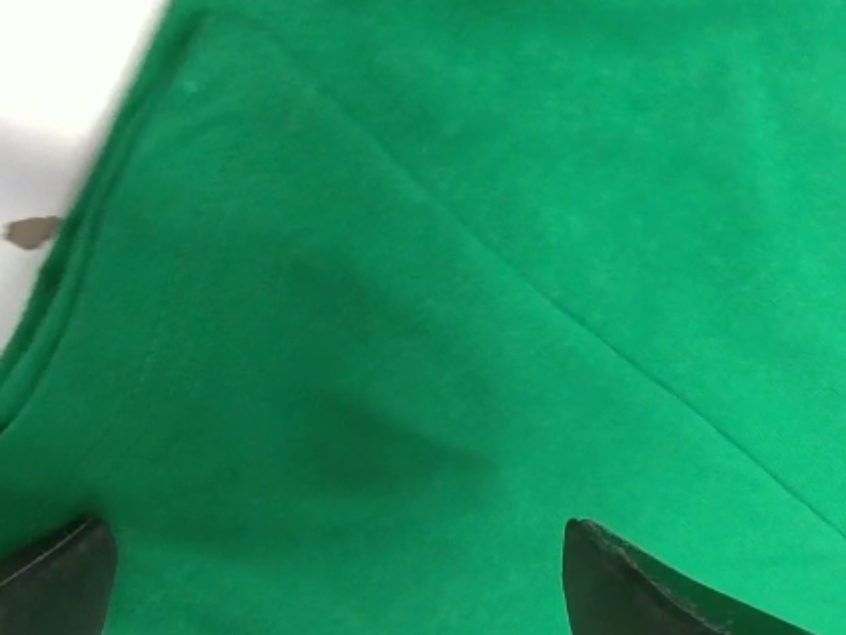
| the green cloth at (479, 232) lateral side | right |
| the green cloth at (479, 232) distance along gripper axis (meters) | 0.04 |
